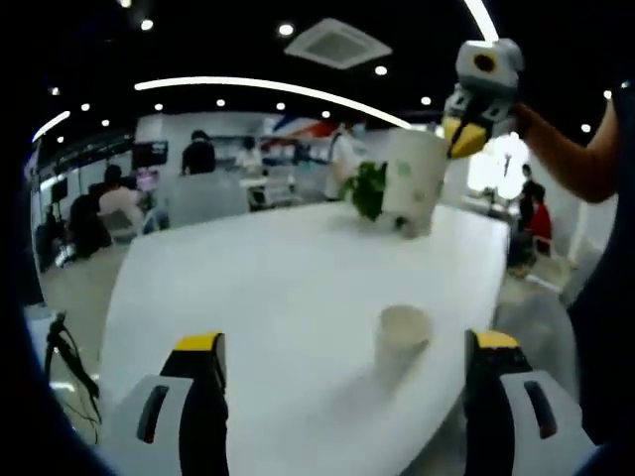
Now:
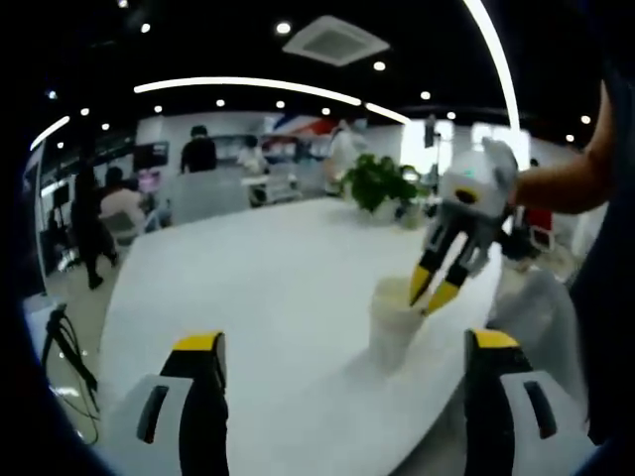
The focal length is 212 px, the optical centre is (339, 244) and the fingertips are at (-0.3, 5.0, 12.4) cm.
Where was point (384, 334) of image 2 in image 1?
[389, 350]
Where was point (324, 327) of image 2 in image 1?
[327, 339]
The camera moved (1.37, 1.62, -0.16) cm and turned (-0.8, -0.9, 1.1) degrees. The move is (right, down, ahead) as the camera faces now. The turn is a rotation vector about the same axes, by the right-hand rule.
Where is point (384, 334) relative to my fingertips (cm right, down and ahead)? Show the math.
Match in image 1: (389, 350)
Lens distortion: too large to triangulate
Estimated depth ≈ 23.9 cm
Right of the camera ≈ 5.5 cm
Down from the camera ≈ 11.0 cm
Offset = (right, down, depth) − fingertips = (5.5, 11.0, 23.9) − (-0.3, 5.0, 12.4) = (5.8, 6.0, 11.5) cm
If I closed now, would that point be between the fingertips? no
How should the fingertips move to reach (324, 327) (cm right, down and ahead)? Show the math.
Match in image 1: (327, 339)
Lens distortion: small
With the camera's turn undone = (327, 339) rotated by (0.8, 0.9, -1.1) degrees = (332, 336)
Parallax in y = 336 − 327 = 9 px, too small to triangulate
Estimated depth ≈ 34.4 cm
Right of the camera ≈ -2.5 cm
Down from the camera ≈ 14.4 cm
Offset = (right, down, depth) − fingertips = (-2.5, 14.4, 34.4) − (-0.3, 5.0, 12.4) = (-2.2, 9.4, 22.0) cm
If I closed now, would that point be between the fingertips? no
